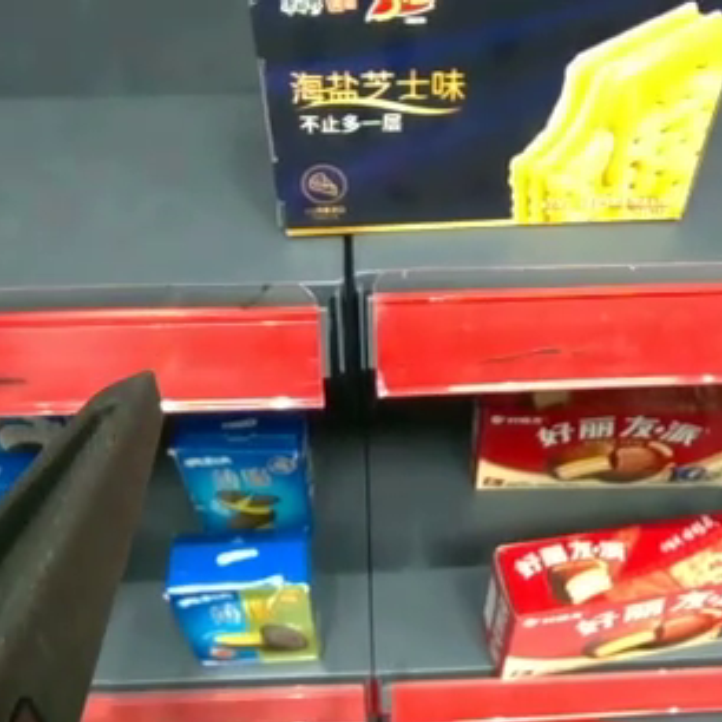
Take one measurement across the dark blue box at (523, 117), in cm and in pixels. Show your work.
True size: about 16.4 cm
Edge pixels: (267, 117), (713, 117)
Size in the image = 713 - 267 = 446 px
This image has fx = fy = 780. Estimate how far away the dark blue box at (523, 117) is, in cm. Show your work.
Depth = focal length * true size / size in the image = 780 * 16.4 / 446 = 28.7 cm
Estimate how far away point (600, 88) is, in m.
0.28
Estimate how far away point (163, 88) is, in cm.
39.1
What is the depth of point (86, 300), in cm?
29.8
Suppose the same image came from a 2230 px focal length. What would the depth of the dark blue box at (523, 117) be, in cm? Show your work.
Depth = focal length * true size / size in the image = 2230 * 16.4 / 446 = 82.0 cm
